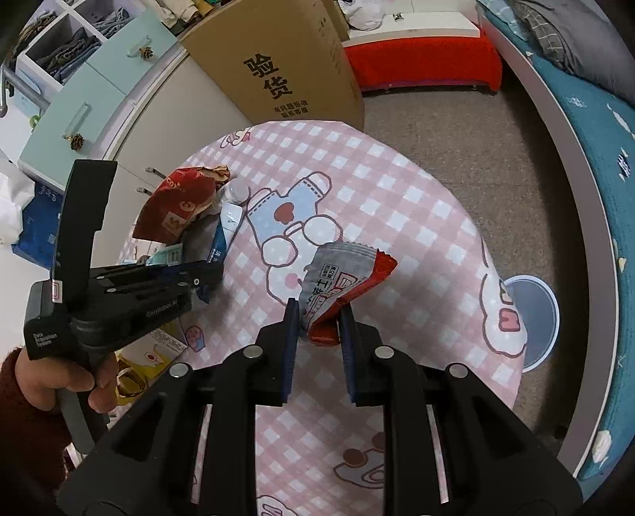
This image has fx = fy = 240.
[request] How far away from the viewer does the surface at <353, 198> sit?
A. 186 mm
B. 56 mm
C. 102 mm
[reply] A. 186 mm
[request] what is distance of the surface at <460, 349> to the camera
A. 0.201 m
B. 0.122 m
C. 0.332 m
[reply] B. 0.122 m
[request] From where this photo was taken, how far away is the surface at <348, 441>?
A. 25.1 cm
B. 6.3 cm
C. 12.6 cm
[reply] C. 12.6 cm
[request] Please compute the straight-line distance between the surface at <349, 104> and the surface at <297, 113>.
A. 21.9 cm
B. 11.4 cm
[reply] A. 21.9 cm
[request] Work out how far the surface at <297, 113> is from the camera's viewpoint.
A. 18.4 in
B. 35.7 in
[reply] B. 35.7 in
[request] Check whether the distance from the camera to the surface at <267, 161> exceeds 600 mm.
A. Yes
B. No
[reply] B. No
